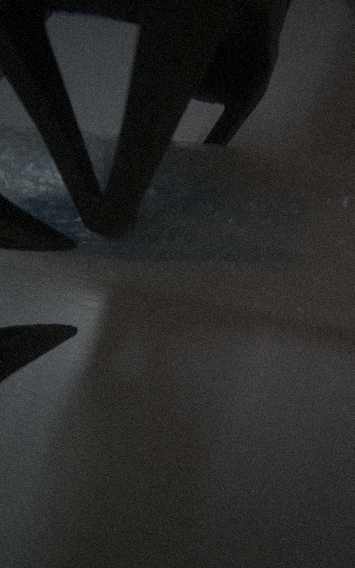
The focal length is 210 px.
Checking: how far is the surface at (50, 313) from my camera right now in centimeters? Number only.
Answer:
13.7
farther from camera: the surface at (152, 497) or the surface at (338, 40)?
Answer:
surface at (338, 40)
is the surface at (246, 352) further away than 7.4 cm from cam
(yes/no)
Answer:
Yes.
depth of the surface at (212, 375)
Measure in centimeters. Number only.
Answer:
11.8
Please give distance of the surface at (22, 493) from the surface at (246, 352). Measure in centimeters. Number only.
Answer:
13.7
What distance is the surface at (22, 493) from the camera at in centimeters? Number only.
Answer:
11.4
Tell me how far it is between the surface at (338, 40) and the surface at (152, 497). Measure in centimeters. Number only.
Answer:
35.1
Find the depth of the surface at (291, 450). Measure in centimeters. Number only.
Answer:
10.7
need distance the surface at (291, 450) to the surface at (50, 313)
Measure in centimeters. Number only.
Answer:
15.2
